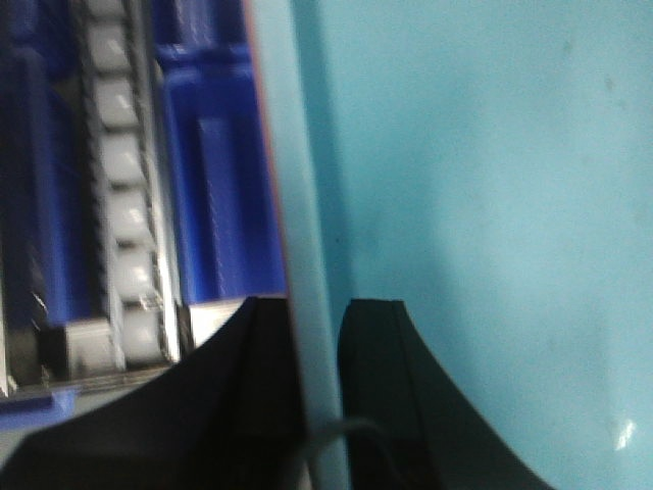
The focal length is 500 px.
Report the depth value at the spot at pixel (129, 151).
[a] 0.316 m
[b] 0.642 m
a
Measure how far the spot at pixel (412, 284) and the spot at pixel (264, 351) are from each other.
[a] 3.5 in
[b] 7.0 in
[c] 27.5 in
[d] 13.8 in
a
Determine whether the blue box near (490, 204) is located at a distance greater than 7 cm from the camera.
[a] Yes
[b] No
a
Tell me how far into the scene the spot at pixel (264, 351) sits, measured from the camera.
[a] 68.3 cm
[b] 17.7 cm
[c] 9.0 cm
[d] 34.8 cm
c
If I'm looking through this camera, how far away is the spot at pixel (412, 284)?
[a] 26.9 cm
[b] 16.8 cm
b
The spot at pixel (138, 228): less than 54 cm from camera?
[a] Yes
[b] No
a
